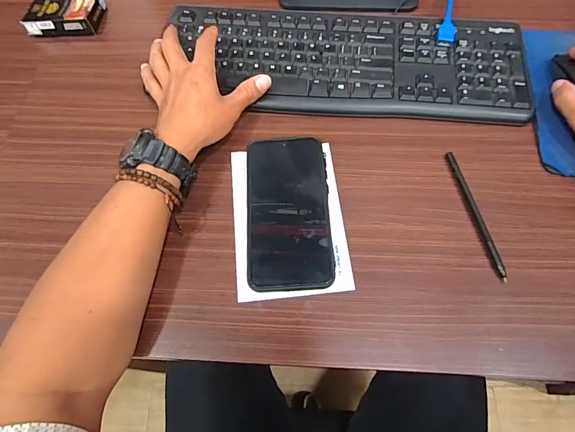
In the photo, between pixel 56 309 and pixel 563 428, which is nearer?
pixel 56 309

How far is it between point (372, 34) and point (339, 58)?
0.189 feet

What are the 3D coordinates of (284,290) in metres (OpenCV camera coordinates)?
(-0.002, 0.068, 0.333)

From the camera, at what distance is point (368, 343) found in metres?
0.317

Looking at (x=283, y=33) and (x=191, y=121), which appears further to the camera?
(x=283, y=33)

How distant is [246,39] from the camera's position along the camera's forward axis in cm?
45.1

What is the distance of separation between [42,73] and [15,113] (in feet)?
0.214

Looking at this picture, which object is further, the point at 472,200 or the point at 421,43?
the point at 421,43

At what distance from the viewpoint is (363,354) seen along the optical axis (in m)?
0.314

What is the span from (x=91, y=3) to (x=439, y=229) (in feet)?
1.719

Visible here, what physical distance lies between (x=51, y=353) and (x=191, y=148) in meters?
0.198

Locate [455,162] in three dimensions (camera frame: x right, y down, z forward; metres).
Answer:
(0.176, -0.056, 0.383)

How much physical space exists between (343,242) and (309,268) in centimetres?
4.5

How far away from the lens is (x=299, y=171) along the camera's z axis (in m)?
0.375

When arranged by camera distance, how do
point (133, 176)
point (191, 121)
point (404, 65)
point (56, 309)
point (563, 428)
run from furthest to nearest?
point (563, 428) > point (404, 65) > point (191, 121) > point (133, 176) > point (56, 309)

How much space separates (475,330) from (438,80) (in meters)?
0.270

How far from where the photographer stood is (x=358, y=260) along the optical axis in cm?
34.6

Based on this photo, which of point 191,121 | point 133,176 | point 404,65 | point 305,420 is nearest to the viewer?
point 133,176

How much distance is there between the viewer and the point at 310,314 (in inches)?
12.97

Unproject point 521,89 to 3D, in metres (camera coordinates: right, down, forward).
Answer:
(0.256, -0.138, 0.401)

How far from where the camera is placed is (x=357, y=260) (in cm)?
34.6

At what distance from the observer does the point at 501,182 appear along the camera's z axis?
374 millimetres

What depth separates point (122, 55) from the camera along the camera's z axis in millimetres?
476
